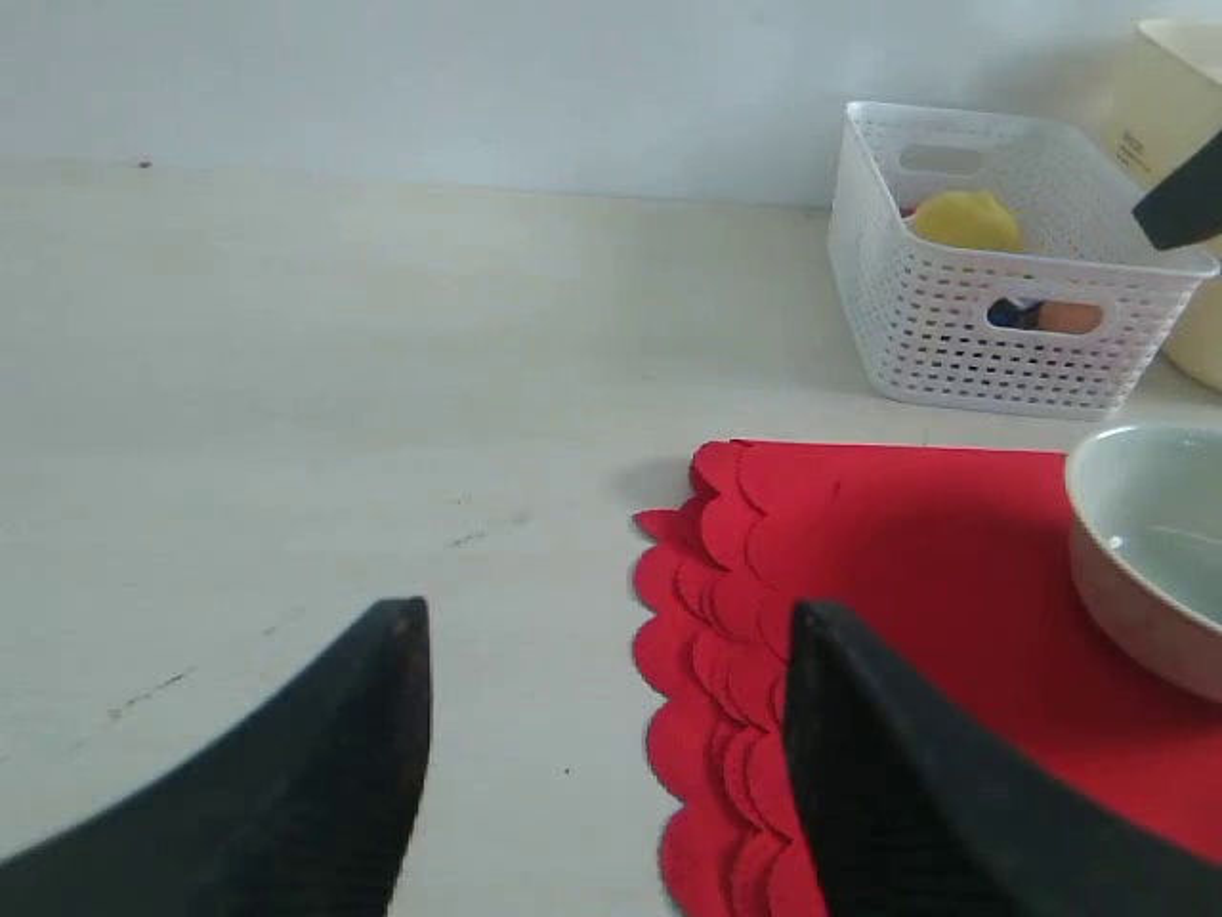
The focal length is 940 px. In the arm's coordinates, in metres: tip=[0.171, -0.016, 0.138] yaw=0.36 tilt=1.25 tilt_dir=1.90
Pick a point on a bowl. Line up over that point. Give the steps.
Bowl: pixel (1142, 482)
Going straight down, the gripper lands: below the picture
Gap right in the picture ≈ 0.229 m
Gap up in the picture ≈ 0.210 m
Picture right, in the arm's axes = (cos(yaw), sin(yaw)) = (cos(0.36), sin(0.36)) = (0.936, 0.352)
Picture up, in the arm's axes = (-sin(yaw), cos(yaw)) = (-0.352, 0.936)
Move = gap right × picture right + gap up × picture up = 0.229 × (0.936, 0.352) + 0.210 × (-0.352, 0.936) = (0.140, 0.277) m
New position = tip + move = (0.171, -0.016) + (0.140, 0.277) = (0.311, 0.261) m
Distance to move = √(0.140² + 0.277²) = 0.310 m
Lined up already (within 0.02 m)? 0.310 ≥ 0.02, so no
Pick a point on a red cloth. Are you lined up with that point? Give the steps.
Red cloth: pixel (940, 543)
Going straight down, the gripper lands: below the picture
Gap right in the picture ≈ 0.151 m
Gap up in the picture ≈ 0.197 m
Picture right, in the arm's axes = (cos(yaw), sin(yaw)) = (cos(0.36), sin(0.36)) = (0.936, 0.352)
Picture up, in the arm's axes = (-sin(yaw), cos(yaw)) = (-0.352, 0.936)
Move = gap right × picture right + gap up × picture up = 0.151 × (0.936, 0.352) + 0.197 × (-0.352, 0.936) = (0.072, 0.238) m
New position = tip + move = (0.171, -0.016) + (0.072, 0.238) = (0.243, 0.222) m
Distance to move = √(0.072² + 0.238²) = 0.249 m
Lined up (within 0.02 m)? 0.249 ≥ 0.02, so no
